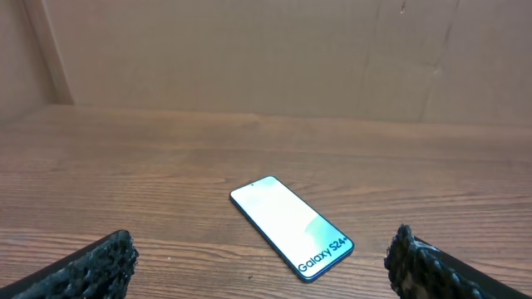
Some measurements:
Query: What's the fingertip-to-target distance if the target is the phone at (311, 244)? Report lengths in inches.
Result: 8.6
